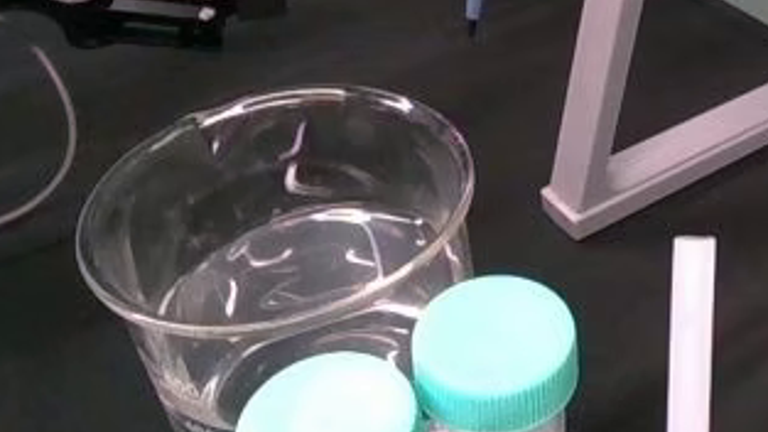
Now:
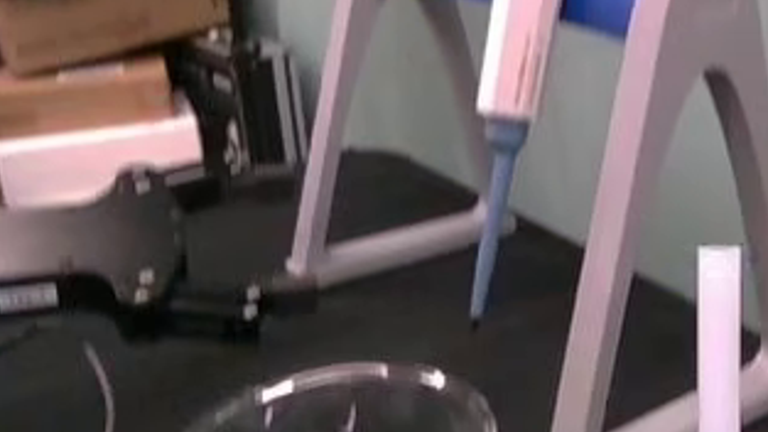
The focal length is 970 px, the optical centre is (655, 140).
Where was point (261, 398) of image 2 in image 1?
[204, 125]
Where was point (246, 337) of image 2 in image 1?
[206, 42]
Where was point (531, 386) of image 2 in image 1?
[539, 93]
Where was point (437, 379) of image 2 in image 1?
[403, 106]
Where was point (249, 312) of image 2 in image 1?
[206, 15]
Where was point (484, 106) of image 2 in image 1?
out of view
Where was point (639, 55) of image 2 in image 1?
out of view
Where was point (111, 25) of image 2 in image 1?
out of view
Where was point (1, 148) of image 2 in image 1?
out of view
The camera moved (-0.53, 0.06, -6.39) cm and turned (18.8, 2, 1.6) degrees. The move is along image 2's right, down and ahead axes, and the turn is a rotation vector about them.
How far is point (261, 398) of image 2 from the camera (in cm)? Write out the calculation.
Match in image 1: (204, 125)
Lens distortion: small
With the camera's turn undone = (204, 125) rotated by (-18.8, -2, -1.6) degrees = (141, 471)
Disparity in x = 141 - 261 = -120 px
Pixels from centre = 141 - 655 = -514 px
Depth = (focal length * move right - pixels from centre * move ahead) / disparity = (970 * (-0.53) - (-514) * (-6.39)) / (-120) = (-514.1 - 3284.46) / (-120) = -3798.56 / (-120) = 31.7 cm
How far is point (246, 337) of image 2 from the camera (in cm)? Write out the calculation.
Match in image 1: (206, 42)
Lens distortion: small
With the camera's turn undone = (206, 42) rotated by (-18.8, -2, -1.6) degrees = (155, 379)
Disparity in x = 155 - 246 = -91 px
Pixels from centre = 155 - 655 = -500 px
Depth = (focal length * move right - pixels from centre * move ahead) / disparity = (970 * (-0.53) - (-500) * (-6.39)) / (-91) = (-514.1 - 3195) / (-91) = -3709.1 / (-91) = 40.8 cm
